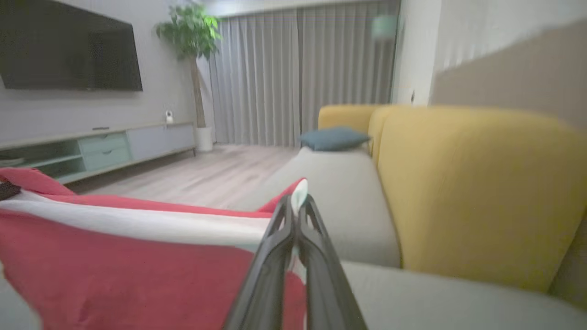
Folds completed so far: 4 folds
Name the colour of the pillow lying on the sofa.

The pillow is blue.

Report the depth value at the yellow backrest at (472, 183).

Approx. 0.45 m

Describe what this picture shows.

A gripper holds a red and white cloth over a sofa in a living room with a wall-mounted TV, a low cabinet, a tall plant and grey curtains.

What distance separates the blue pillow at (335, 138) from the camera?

Approx. 1.74 m

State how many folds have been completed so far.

4 folds

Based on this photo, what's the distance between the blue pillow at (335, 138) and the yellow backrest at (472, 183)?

Approx. 1.34 m

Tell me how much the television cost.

I can't tell the television's price from a photo.

